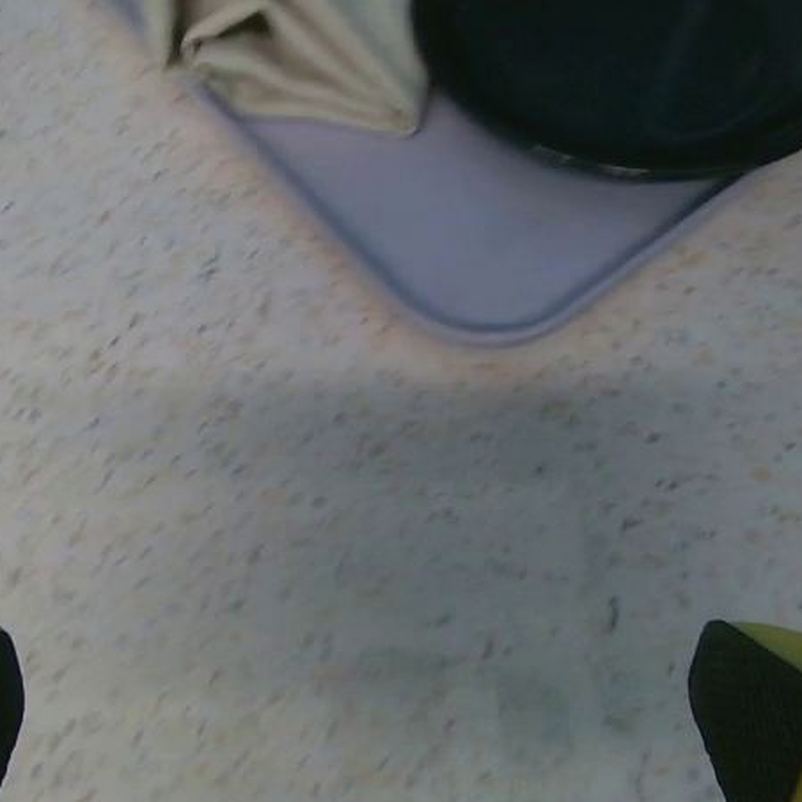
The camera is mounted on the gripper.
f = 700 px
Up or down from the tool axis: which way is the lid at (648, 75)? up
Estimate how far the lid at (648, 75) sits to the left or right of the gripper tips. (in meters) 0.097 meters right
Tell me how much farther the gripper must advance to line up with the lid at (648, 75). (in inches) about 7.1 inches
